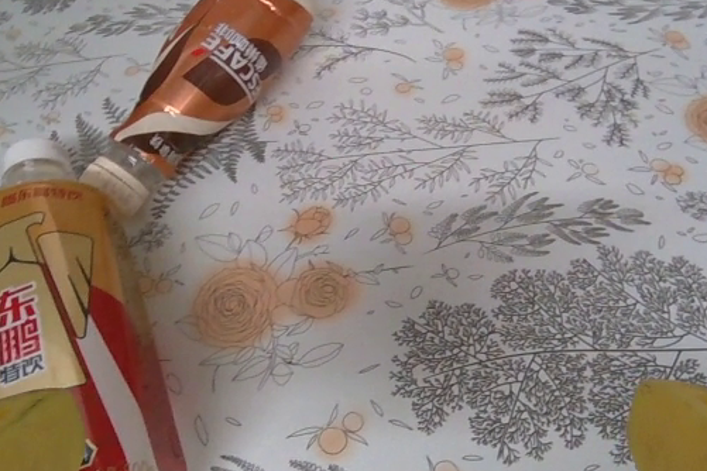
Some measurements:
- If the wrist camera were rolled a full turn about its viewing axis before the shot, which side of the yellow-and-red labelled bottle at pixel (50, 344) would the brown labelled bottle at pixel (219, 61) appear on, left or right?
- Right.
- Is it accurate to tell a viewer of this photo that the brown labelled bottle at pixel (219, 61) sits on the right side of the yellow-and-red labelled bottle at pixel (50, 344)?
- Yes.
